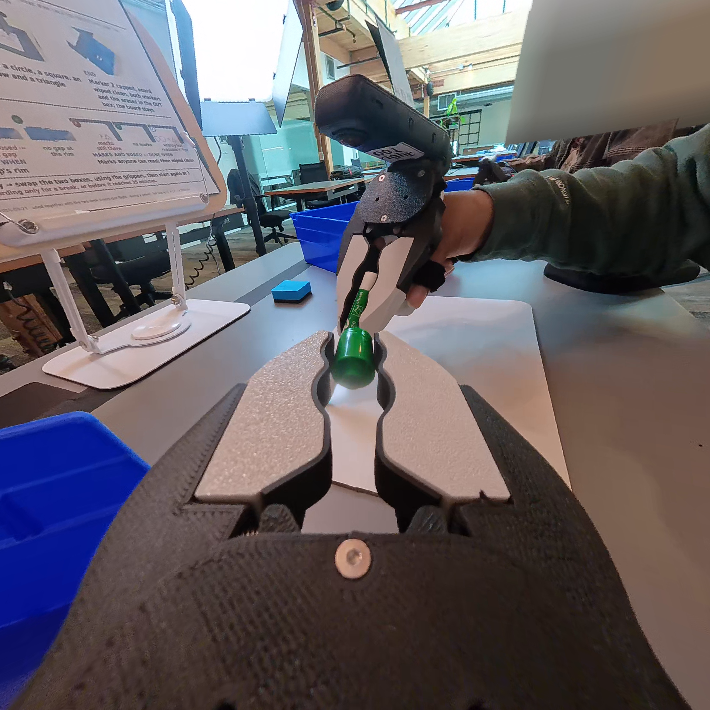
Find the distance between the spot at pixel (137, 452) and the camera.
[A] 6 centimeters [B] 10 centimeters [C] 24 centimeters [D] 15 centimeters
[C] 24 centimeters

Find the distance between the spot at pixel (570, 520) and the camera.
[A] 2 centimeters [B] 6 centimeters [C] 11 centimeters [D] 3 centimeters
[B] 6 centimeters

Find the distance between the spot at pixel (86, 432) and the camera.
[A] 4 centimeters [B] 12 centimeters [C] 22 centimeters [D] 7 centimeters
[B] 12 centimeters

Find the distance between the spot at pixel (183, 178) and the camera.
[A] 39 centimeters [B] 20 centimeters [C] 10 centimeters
[A] 39 centimeters

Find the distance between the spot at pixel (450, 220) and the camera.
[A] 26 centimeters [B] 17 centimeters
[A] 26 centimeters

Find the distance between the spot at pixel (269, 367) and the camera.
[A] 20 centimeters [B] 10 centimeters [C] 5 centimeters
[B] 10 centimeters

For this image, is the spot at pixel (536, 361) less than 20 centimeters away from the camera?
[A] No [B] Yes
[A] No

